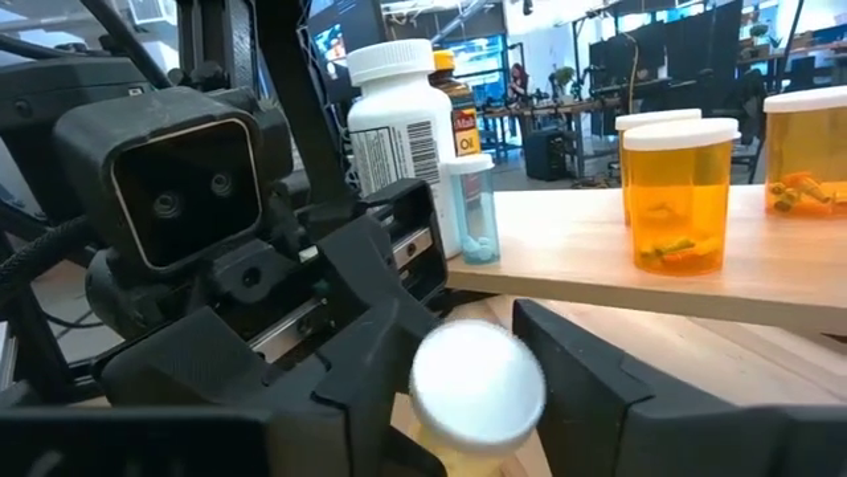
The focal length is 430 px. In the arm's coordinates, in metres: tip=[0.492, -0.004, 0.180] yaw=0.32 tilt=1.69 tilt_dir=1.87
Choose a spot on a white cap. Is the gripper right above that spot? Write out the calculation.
White cap: pixel (478, 390)
Where the gripper would land: (484, 454)
Error right in the image ≈ 0.000 m
Error up in the image ≈ -0.026 m, after correcting for the viewing angle (in raw pixels, the point is above the landing spot)
Image right, in the arm's axes = (cos(yaw), sin(yaw)) = (cos(0.32), sin(0.32)) = (0.949, 0.315)
Image up, in the arm's axes = (-sin(yaw), cos(yaw)) = (-0.315, 0.949)
Move = error right × image right + error up × image up = 0.000 × (0.949, 0.315) + (-0.026) × (-0.315, 0.949) = (0.008, -0.025) m
Goal = tip + move = (0.492, -0.004) + (0.008, -0.025) = (0.500, -0.029) m
Length of the move = √(0.008² + (-0.025)²) = 0.026 m
Lined up (within 0.02 m)? 0.026 ≥ 0.02, so no
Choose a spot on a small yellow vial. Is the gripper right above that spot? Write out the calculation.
Small yellow vial: pixel (678, 150)
Where the gripper would land: (484, 454)
Error right in the image ≈ 0.105 m
Error up in the image ≈ 0.083 m
Image right, in the arm's axes = (cos(yaw), sin(yaw)) = (cos(0.32), sin(0.32)) = (0.949, 0.315)
Image up, in the arm's axes = (-sin(yaw), cos(yaw)) = (-0.315, 0.949)
Move = error right × image right + error up × image up = 0.105 × (0.949, 0.315) + 0.083 × (-0.315, 0.949) = (0.073, 0.112) m
Goal = tip + move = (0.492, -0.004) + (0.073, 0.112) = (0.565, 0.108) m
Length of the move = √(0.073² + 0.112²) = 0.134 m
Lined up (within 0.02 m)? 0.134 ≥ 0.02, so no
